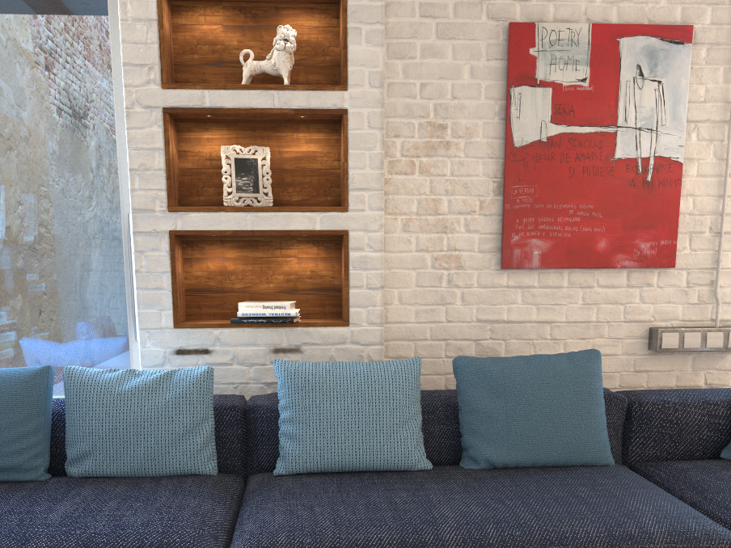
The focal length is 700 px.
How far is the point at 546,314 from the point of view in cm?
304

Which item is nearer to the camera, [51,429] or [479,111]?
[51,429]

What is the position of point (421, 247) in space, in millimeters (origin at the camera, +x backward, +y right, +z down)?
(-2991, 232, -103)

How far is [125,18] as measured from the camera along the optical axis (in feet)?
8.92

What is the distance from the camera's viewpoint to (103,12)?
2979mm

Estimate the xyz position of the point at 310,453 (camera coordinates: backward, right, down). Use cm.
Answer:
(-231, -19, 60)

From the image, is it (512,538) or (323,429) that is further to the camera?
(323,429)

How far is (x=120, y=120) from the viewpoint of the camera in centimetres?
292

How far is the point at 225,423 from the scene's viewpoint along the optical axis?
2.48 meters

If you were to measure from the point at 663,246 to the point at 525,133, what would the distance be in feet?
2.48

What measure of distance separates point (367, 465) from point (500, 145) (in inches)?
57.2

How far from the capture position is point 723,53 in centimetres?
309

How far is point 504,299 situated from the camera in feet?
9.92

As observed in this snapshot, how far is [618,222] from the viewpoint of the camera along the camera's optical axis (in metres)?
3.03

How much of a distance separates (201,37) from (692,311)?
7.59 ft

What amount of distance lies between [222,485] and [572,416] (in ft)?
4.01

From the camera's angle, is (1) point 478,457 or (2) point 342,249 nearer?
(1) point 478,457

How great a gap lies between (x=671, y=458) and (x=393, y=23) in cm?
200

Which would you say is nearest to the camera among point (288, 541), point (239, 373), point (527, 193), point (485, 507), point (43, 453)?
point (288, 541)

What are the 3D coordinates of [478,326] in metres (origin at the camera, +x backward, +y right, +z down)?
(-3.01, 0.48, 0.23)

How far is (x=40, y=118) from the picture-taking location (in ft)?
9.70

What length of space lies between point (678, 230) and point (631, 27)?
0.83 meters

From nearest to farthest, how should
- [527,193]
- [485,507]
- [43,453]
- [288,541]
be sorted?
[288,541] → [485,507] → [43,453] → [527,193]
